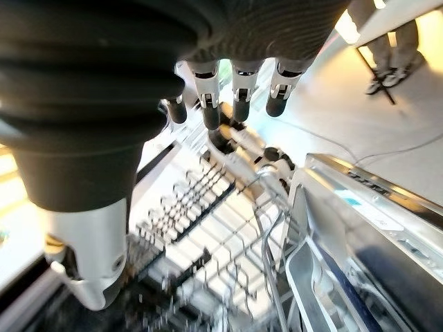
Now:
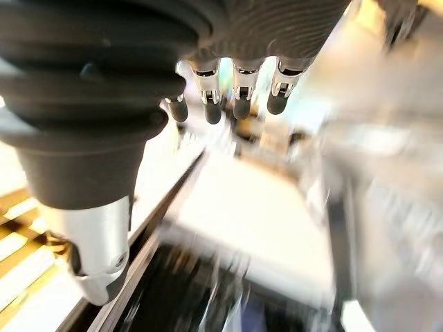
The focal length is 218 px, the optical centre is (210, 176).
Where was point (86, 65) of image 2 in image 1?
on the gripper
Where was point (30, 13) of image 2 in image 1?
on the gripper
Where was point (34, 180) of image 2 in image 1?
on the gripper
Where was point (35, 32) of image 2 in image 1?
on the gripper
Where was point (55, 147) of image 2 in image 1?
on the gripper
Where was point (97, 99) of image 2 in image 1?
on the gripper
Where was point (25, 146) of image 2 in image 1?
on the gripper
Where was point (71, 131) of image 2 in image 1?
on the gripper
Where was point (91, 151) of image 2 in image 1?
on the gripper
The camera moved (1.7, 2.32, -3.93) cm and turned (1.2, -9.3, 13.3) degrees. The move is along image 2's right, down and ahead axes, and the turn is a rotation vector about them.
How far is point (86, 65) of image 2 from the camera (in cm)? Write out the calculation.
Same point in image 1: it moves with the camera, so can't triangulate
Depth by eye ≈ 5.2 cm
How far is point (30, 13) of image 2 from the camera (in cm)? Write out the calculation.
Same point in image 1: it moves with the camera, so can't triangulate
Depth by eye ≈ 4.2 cm
